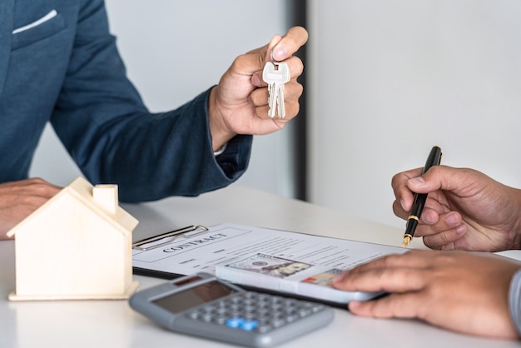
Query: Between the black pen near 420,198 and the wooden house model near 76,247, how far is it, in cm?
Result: 38.6 centimeters.
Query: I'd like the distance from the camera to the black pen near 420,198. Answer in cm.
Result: 118.9 centimeters.
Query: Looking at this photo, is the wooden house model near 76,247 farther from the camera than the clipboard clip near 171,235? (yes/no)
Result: No.
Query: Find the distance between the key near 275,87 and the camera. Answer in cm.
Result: 121.3 centimeters.
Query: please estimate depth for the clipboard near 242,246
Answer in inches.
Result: 45.7 inches.
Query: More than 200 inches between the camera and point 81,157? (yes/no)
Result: No.
